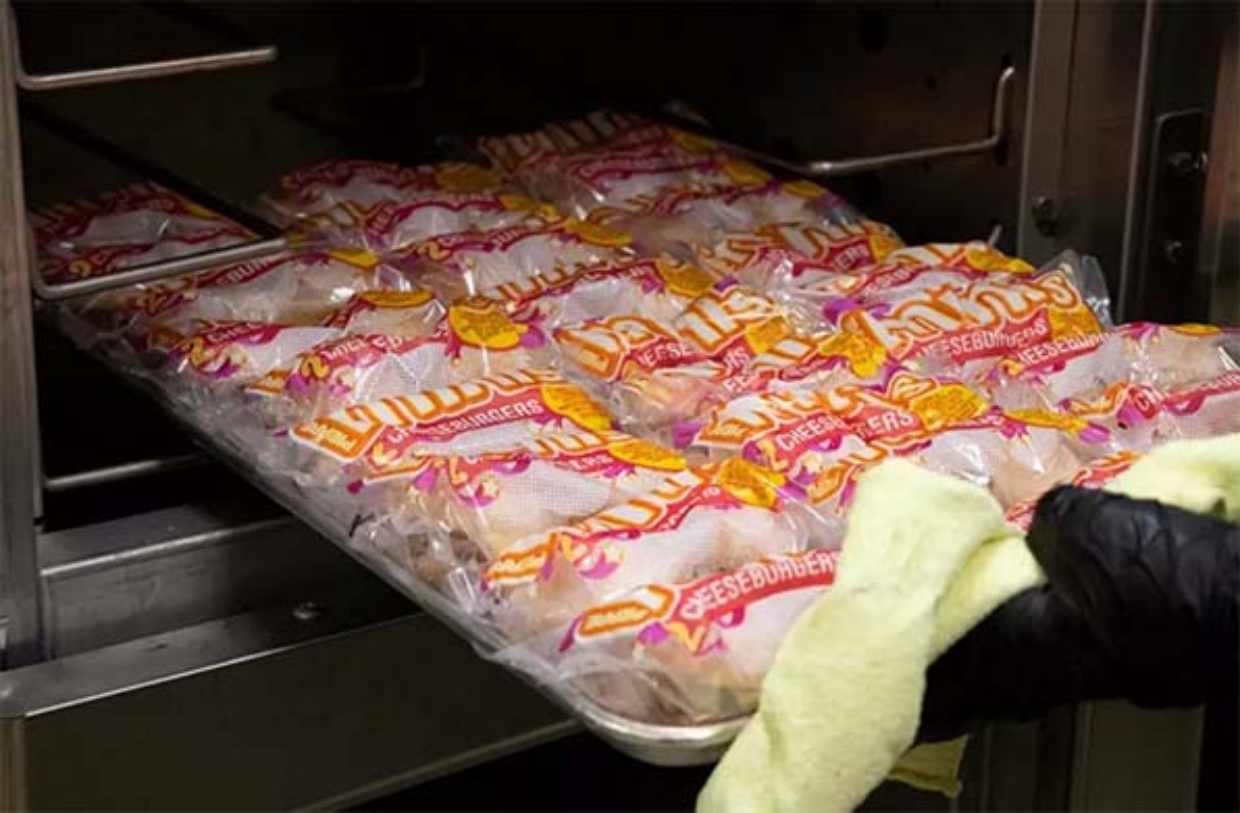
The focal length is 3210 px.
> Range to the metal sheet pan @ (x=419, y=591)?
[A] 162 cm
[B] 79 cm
A
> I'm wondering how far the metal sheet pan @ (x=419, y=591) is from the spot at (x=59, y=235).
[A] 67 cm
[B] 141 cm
A
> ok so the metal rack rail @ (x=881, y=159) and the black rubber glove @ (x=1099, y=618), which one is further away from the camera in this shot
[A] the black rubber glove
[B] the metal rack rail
B
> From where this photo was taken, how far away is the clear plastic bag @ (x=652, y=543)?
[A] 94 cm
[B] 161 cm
B
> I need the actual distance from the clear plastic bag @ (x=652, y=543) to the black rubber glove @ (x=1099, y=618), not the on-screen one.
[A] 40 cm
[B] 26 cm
B
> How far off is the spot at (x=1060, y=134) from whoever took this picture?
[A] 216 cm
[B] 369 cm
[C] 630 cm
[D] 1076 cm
A
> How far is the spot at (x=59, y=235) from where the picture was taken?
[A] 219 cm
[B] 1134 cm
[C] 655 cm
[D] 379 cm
A
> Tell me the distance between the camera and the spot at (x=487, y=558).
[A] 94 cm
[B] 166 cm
B
